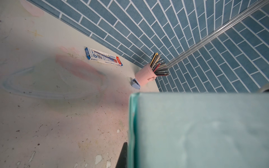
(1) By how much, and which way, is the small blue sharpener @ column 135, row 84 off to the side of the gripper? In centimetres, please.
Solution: right 3.4 centimetres
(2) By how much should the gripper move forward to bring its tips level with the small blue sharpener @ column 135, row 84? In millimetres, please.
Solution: 423 millimetres
